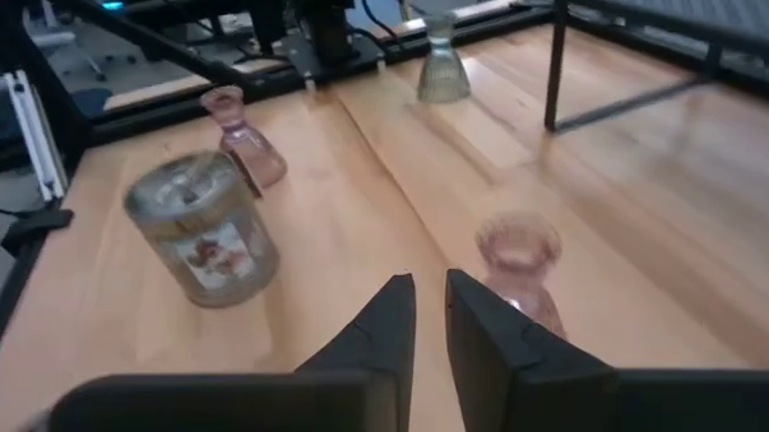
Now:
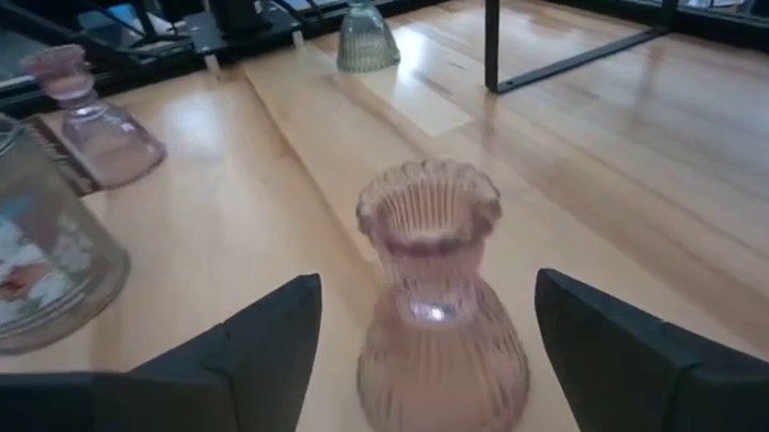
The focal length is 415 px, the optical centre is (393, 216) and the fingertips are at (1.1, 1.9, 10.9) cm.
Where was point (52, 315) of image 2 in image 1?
[242, 285]
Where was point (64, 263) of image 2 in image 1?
[252, 251]
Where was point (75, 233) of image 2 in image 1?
[258, 231]
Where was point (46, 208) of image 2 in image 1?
[247, 214]
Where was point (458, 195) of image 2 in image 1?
[532, 232]
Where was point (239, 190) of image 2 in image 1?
[349, 201]
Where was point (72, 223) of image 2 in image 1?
[256, 224]
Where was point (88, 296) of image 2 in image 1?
[260, 274]
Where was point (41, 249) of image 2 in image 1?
[244, 242]
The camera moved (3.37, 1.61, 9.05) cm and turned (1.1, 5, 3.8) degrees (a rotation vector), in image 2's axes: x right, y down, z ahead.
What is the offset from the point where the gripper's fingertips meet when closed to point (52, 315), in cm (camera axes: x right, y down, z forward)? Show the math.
Same point in image 1: (242, 285)
Lens distortion: small
Without the rotation = (242, 285) rotated by (-1.1, -5, -3.8) degrees = (204, 307)
Parallax in x = 204 - 52 = 152 px
Pixels from centre = 204 - 393 = -189 px
Depth = (focal length * move right - pixels from centre * move ahead) / parallax = (415 * 3.37 - (-189) * 9.05) / 152 = (1398.55 - (-1710.45)) / 152 = 3109 / 152 = 20.5 cm
Right of the camera ~ -17.1 cm
Down from the camera ~ 4.9 cm
Offset = (right, down, depth) - fingertips = (-17.1, 4.9, 20.5) - (1.1, 1.9, 10.9) = (-18.2, 3.0, 9.6) cm
Between the fingers? no
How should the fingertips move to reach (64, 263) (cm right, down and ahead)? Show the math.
Same point in image 1: (252, 251)
Lens distortion: small
Without the rotation = (252, 251) rotated by (-1.1, -5, -3.8) degrees = (213, 271)
Parallax in x = 213 - 64 = 149 px
Pixels from centre = 213 - 393 = -180 px
Depth = (focal length * move right - pixels from centre * move ahead) / parallax = (415 * 3.37 - (-180) * 9.05) / 149 = (1398.55 - (-1629)) / 149 = 3027.55 / 149 = 20.3 cm
Right of the camera ~ -16.3 cm
Down from the camera ~ 2.3 cm
Offset = (right, down, depth) - fingertips = (-16.3, 2.3, 20.3) - (1.1, 1.9, 10.9) = (-17.4, 0.4, 9.4) cm
Between the fingers? no
